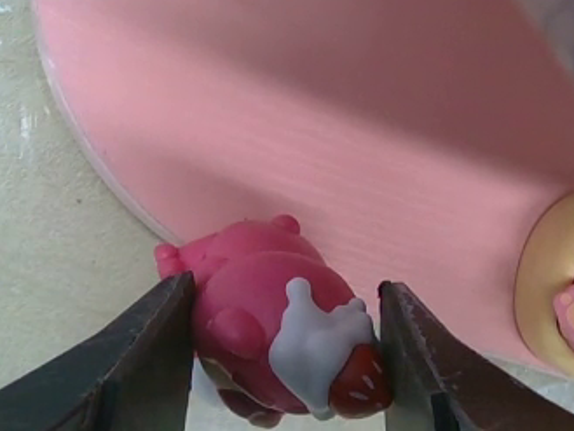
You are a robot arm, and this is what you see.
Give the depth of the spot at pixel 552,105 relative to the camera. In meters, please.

Approx. 0.215 m.

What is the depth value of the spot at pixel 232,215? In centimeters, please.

Approx. 17.8 cm.

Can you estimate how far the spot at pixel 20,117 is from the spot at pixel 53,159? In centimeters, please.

Approx. 1.4 cm.

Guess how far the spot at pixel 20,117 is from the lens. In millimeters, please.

Approx. 188 mm.

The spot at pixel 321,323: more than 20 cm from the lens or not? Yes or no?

No.

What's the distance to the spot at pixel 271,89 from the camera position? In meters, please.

Approx. 0.183 m.

